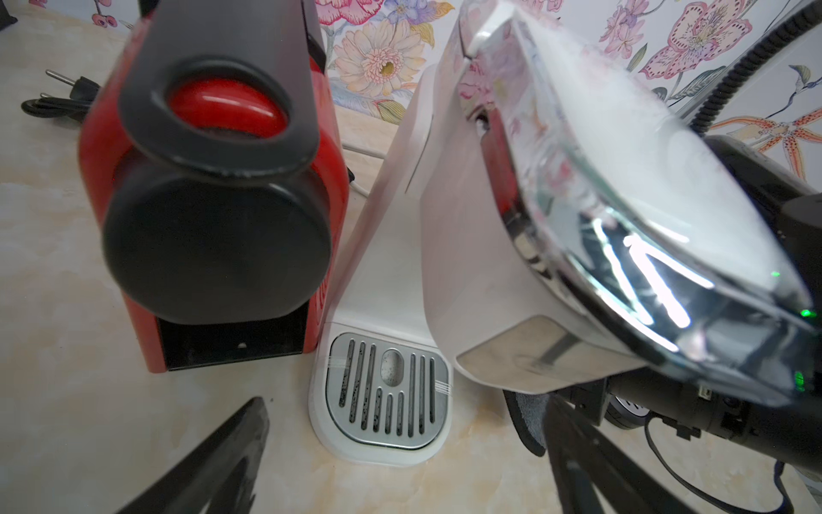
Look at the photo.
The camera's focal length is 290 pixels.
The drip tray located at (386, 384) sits 0.225m from the camera.
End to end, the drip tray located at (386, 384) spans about 0.099m.
